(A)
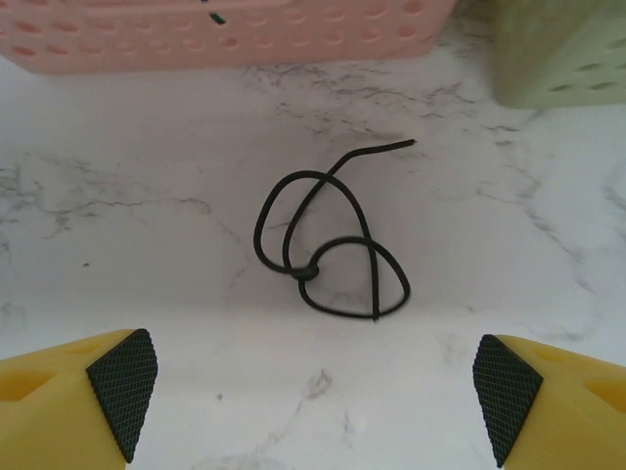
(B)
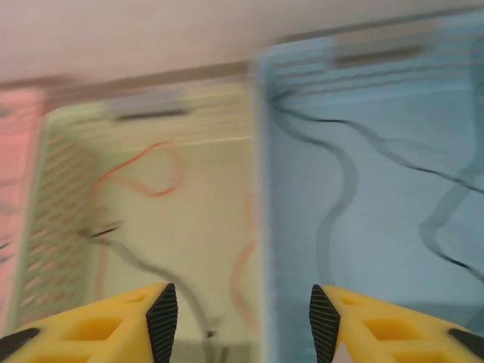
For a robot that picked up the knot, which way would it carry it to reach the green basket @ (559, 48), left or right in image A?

Right

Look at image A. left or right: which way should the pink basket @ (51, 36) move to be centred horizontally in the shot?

Right

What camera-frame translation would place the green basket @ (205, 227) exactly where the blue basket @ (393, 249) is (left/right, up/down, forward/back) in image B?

0.173 m right, 0.014 m down, 0.044 m back

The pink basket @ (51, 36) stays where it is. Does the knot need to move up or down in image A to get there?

Up

